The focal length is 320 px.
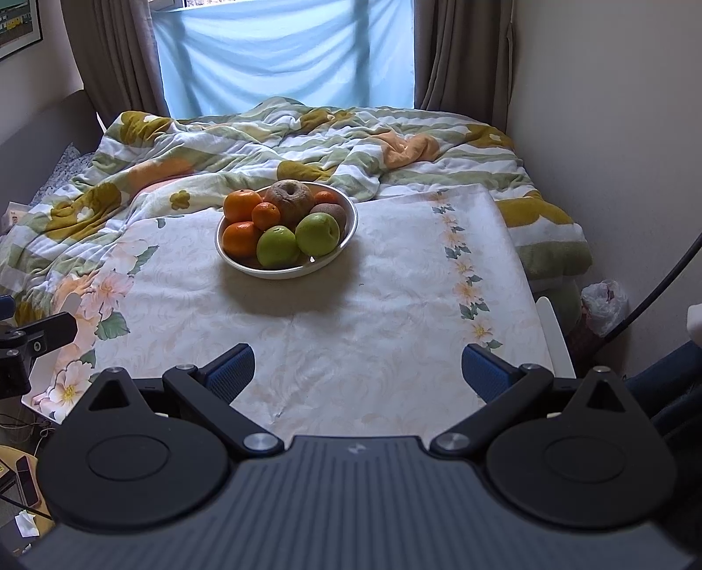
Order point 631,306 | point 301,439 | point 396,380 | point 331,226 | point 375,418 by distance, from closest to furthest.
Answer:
point 301,439 → point 375,418 → point 396,380 → point 331,226 → point 631,306

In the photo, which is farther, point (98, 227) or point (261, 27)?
point (261, 27)

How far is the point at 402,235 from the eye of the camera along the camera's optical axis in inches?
17.57

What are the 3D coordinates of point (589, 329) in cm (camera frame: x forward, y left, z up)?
(65.3, -58.6, -15.1)

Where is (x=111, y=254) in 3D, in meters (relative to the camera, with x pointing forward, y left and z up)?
(0.434, 0.405, 0.024)

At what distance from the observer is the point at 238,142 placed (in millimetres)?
983

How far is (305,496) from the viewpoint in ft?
0.140

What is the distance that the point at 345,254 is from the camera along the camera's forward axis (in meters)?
0.423

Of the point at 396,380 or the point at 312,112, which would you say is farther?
the point at 312,112

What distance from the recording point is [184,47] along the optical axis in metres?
1.181

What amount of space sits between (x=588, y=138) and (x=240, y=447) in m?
1.045

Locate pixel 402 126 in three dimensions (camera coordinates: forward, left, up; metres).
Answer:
(1.124, -0.178, 0.531)

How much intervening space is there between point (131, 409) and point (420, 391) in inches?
10.81

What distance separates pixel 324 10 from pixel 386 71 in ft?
1.410

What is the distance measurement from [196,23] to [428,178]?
1.358 meters

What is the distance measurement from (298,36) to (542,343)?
1547mm

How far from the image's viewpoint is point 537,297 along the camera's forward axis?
0.609 metres

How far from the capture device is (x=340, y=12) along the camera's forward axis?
1143 millimetres

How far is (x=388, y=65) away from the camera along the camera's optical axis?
4.403 feet

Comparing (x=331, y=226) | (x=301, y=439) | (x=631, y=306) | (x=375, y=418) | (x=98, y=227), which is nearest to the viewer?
(x=301, y=439)

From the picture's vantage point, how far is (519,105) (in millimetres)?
1096

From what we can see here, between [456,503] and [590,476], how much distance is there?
0.026 metres

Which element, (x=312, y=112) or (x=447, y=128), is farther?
(x=312, y=112)
